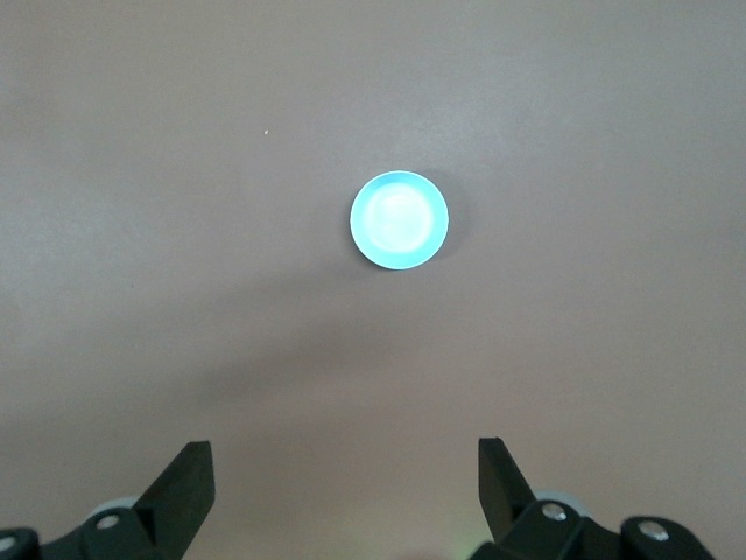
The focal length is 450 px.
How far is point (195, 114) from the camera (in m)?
0.575
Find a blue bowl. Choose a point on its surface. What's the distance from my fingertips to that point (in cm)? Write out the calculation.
Where the fingertips would meet: at (346, 446), depth ~ 16.4 cm
Blue bowl: at (399, 219), depth ~ 59.2 cm
Forward = object depth - fingertip depth = 59.2 - 16.4 = 42.8 cm
Right of the fingertips ~ 4.1 cm
Down from the fingertips ~ -14.1 cm
Total distance = sqrt(forward**2 + right**2 + down**2) = sqrt(42.8**2 + 4.1**2 + (-14.1)**2) = 45.2 cm
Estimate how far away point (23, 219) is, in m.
0.602
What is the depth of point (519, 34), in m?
0.554
